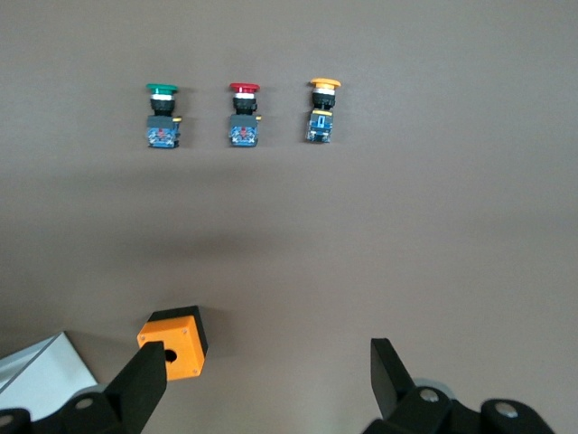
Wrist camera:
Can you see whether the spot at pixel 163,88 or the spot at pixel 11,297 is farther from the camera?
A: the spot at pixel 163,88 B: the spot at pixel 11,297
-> B
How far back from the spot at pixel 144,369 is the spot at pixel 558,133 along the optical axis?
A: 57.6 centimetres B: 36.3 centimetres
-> B
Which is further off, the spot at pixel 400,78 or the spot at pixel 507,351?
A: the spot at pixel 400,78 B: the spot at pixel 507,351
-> B
